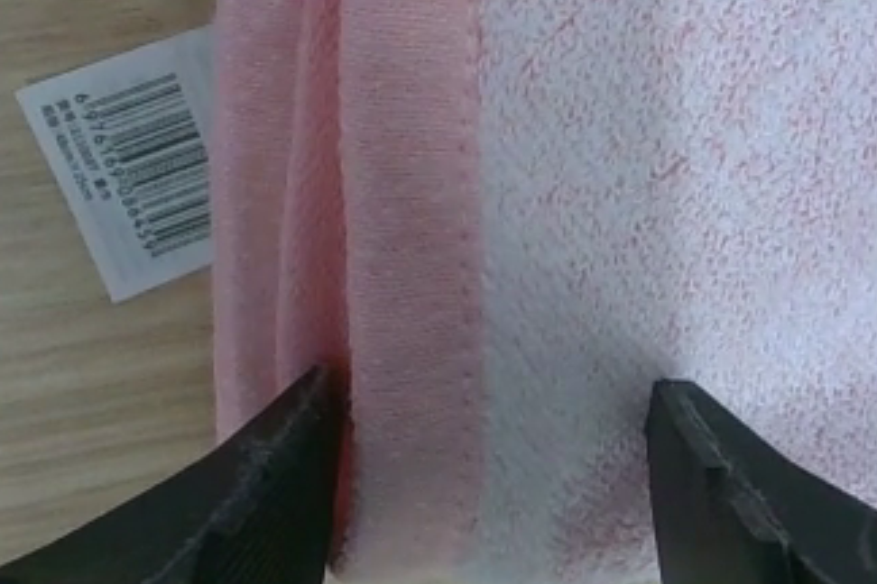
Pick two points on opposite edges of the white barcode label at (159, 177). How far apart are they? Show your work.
Real span ~ 3.0 cm
Opposite edges: (111, 60), (197, 268)
Apparent span = sqrt((197 - 111)**2 + (268 - 60)**2) = 225 px
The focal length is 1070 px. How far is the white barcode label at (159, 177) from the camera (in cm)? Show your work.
Distance from the camera = focal length * real span / apparent span = 1070 * 3.0 / 225 = 14.3 cm
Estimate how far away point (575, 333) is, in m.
0.14
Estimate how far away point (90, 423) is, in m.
0.15
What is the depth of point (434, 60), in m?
0.13
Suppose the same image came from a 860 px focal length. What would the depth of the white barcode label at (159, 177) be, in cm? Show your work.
Distance from the camera = focal length * real span / apparent span = 860 * 3.0 / 225 = 11.5 cm
